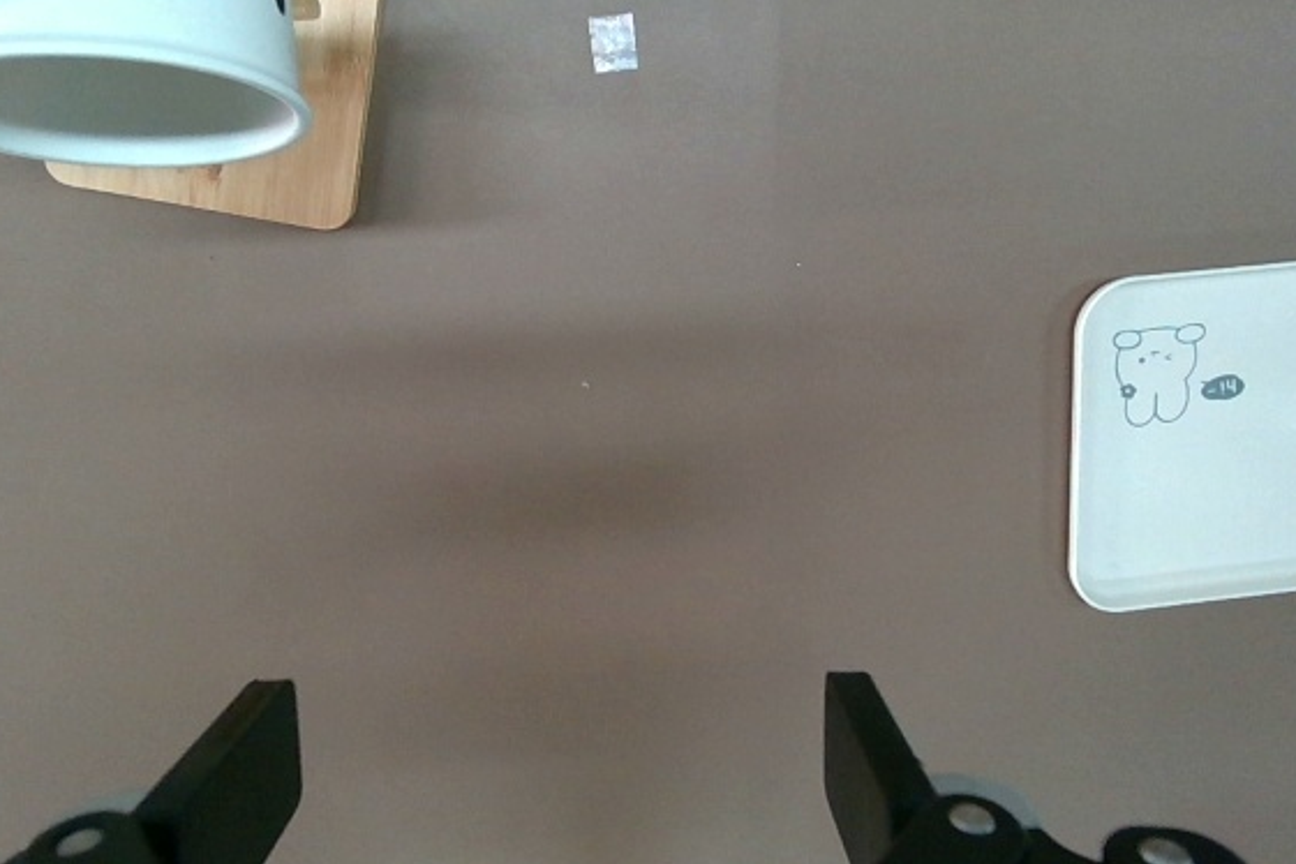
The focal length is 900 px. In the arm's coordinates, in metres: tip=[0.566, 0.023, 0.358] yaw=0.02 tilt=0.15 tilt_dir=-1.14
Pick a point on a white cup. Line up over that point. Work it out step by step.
White cup: at (121, 31)
Spot straight below the gripper: (567, 327)
Error right in the image ≈ -0.096 m
Error up in the image ≈ 0.126 m
Image right, in the arm's axes = (cos(yaw), sin(yaw)) = (cos(0.02), sin(0.02)) = (1.000, 0.020)
Image up, in the arm's axes = (-sin(yaw), cos(yaw)) = (-0.020, 1.000)
Move = error right × image right + error up × image up = -0.096 × (1.000, 0.020) + 0.126 × (-0.020, 1.000) = (-0.099, 0.124) m
Target = tip + move = (0.566, 0.023) + (-0.099, 0.124) = (0.467, 0.147) m
Distance to move = √((-0.099)² + 0.124²) = 0.159 m
Already lined up (within 0.02 m)? 0.159 ≥ 0.02, so no
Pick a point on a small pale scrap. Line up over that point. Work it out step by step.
Small pale scrap: at (613, 35)
Spot straight below the gripper: (567, 327)
Error right in the image ≈ 0.030 m
Error up in the image ≈ 0.160 m
Image right, in the arm's axes = (cos(yaw), sin(yaw)) = (cos(0.02), sin(0.02)) = (1.000, 0.020)
Image up, in the arm's axes = (-sin(yaw), cos(yaw)) = (-0.020, 1.000)
Move = error right × image right + error up × image up = 0.030 × (1.000, 0.020) + 0.160 × (-0.020, 1.000) = (0.027, 0.161) m
Target = tip + move = (0.566, 0.023) + (0.027, 0.161) = (0.593, 0.184) m
Distance to move = √(0.027² + 0.161²) = 0.163 m
Already lined up (within 0.02 m)? 0.163 ≥ 0.02, so no
